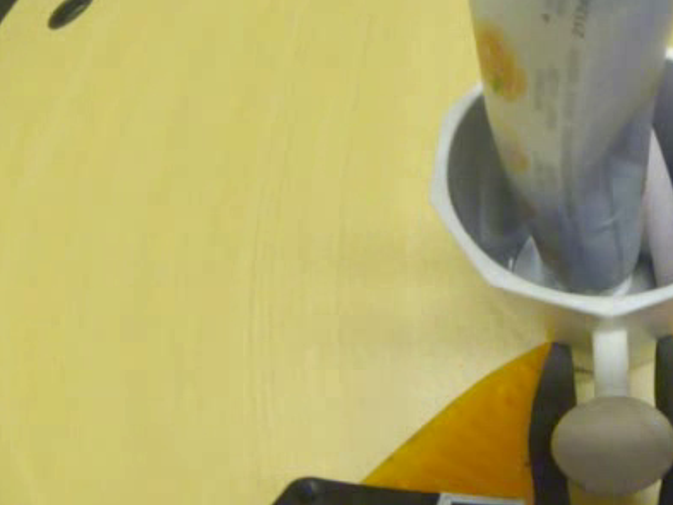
I want the one farther from the camera, the wooden desktop at <202, 213> or the toothpaste tube at <565, 59>.
the wooden desktop
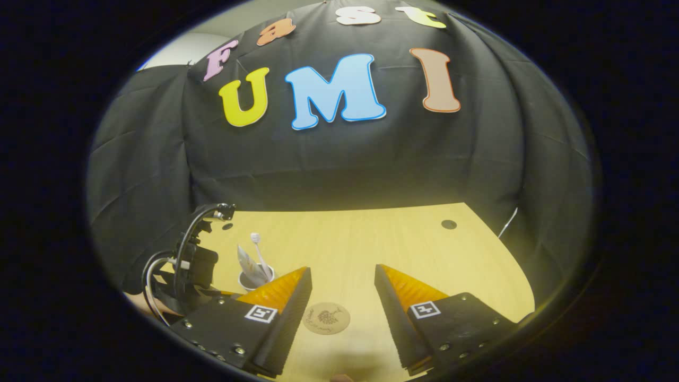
I want the one farther from the camera, point <325, 123> or point <269, 156>.
point <269, 156>
